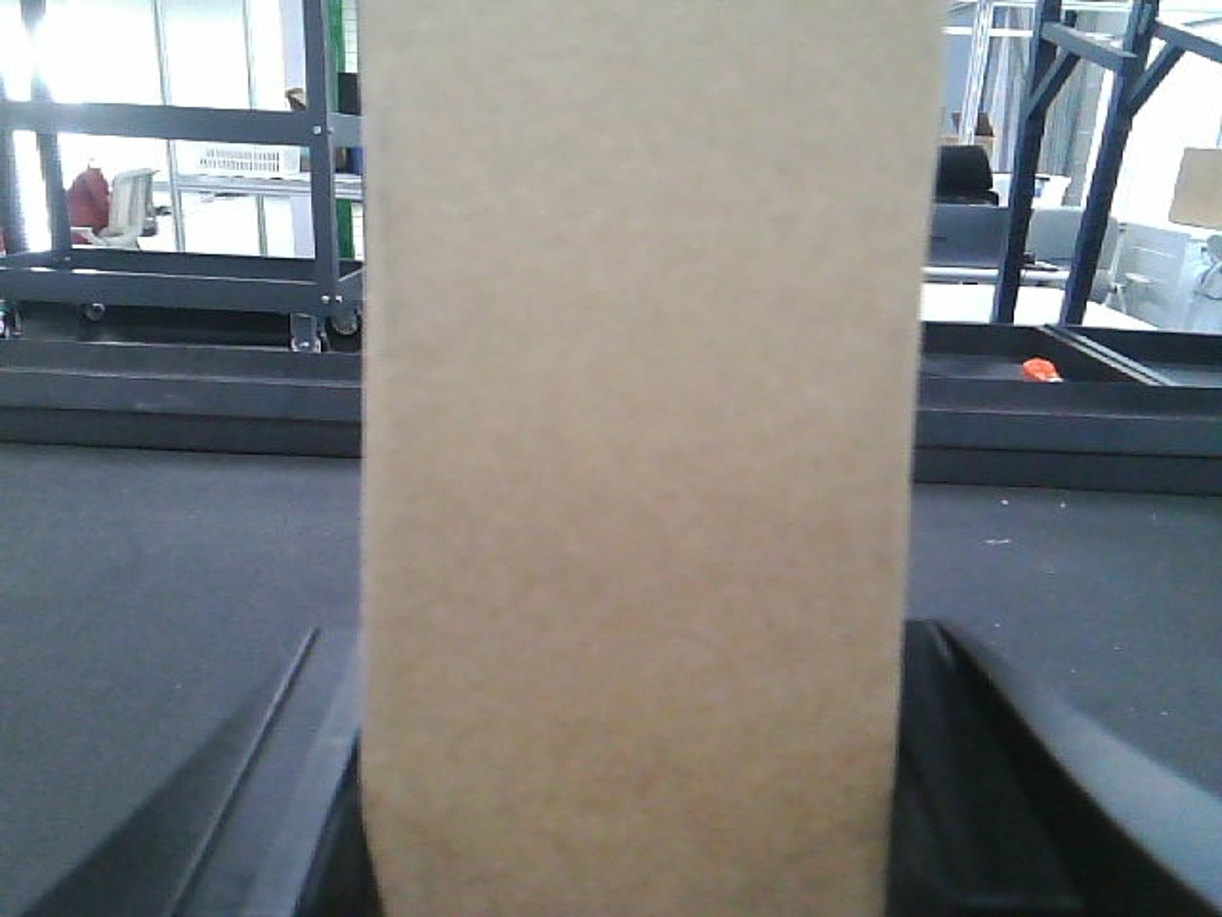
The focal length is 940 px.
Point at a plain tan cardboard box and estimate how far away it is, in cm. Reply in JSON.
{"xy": [646, 209], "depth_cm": 8.3}
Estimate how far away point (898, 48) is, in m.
0.08
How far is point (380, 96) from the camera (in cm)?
8.2
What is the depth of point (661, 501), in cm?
8.6
